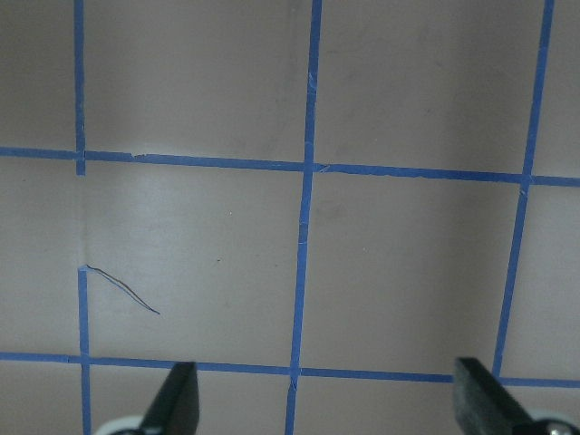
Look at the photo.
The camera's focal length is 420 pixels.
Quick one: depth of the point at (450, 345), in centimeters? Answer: Looks like 49.1 centimeters.
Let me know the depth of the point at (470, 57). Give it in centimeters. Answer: Estimated at 43.7 centimeters.
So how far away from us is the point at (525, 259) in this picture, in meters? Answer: 0.474 meters.
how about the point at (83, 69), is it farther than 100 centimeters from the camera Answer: no
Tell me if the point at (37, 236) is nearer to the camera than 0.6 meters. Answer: yes
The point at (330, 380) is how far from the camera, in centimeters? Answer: Its depth is about 49.8 centimeters.
